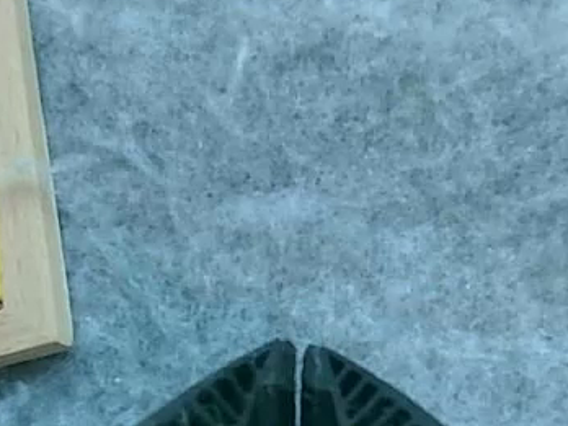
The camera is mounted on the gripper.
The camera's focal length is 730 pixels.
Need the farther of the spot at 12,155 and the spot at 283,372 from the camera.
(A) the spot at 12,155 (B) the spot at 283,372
(A)
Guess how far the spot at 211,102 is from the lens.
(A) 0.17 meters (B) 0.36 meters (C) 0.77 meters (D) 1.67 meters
(A)
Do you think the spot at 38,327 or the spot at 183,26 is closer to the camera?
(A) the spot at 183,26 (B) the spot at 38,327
(B)
